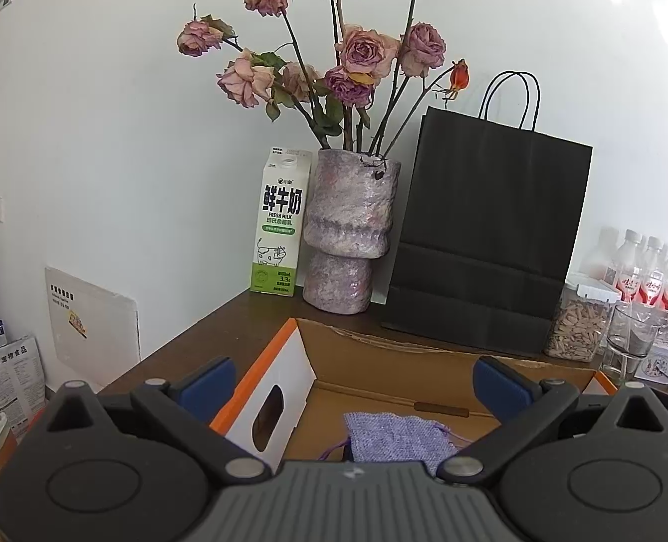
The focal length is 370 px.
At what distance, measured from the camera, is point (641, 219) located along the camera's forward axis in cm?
50.3

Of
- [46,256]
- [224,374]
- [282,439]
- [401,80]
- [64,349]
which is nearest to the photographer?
[224,374]

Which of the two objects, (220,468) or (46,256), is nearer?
(220,468)

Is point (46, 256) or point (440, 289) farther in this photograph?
point (46, 256)

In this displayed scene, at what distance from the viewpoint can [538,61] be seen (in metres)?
0.491

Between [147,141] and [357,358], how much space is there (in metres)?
0.663

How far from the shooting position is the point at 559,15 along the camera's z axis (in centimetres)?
45.4

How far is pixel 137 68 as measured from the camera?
67.0 cm

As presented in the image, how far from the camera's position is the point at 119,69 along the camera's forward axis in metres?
0.680

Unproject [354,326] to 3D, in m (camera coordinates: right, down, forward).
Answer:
(0.029, 0.081, 0.540)

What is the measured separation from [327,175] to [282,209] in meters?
0.094

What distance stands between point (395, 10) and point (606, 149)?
44.4cm

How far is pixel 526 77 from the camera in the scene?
1.648 ft

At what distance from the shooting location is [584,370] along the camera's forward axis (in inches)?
12.49

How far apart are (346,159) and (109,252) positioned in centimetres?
65.8

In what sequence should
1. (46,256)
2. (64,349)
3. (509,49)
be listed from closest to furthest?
(509,49), (46,256), (64,349)

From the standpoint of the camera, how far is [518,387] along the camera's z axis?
10.1 centimetres

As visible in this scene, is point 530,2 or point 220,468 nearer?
point 220,468

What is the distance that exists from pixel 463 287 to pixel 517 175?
0.179 meters

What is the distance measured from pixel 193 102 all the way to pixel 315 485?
762mm

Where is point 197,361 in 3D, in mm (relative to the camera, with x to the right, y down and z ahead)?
(-149, 98, 378)

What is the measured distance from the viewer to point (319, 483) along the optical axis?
5.5 cm

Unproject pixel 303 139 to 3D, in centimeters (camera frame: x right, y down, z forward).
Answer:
(-5.5, -23.0, 62.6)
